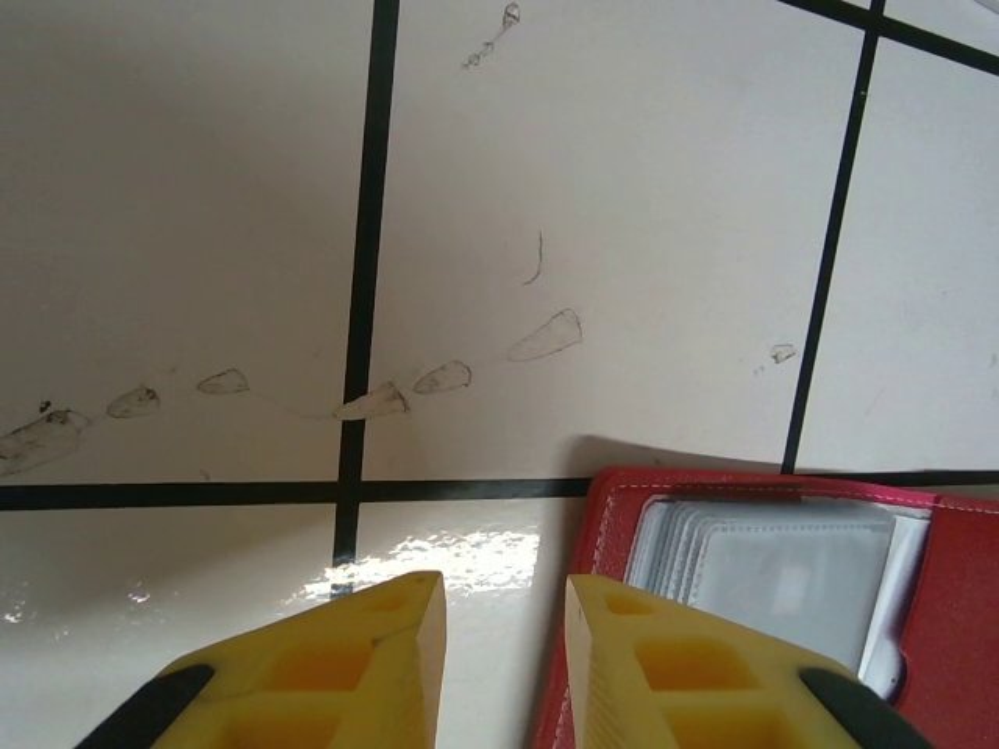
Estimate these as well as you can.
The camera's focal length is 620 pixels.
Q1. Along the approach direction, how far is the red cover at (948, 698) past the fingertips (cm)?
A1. 4.5cm.

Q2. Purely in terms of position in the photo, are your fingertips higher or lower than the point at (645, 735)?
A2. Higher.

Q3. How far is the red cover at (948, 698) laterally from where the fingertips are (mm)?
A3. Right 124mm.

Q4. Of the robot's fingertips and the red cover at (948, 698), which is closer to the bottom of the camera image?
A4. The red cover at (948, 698).

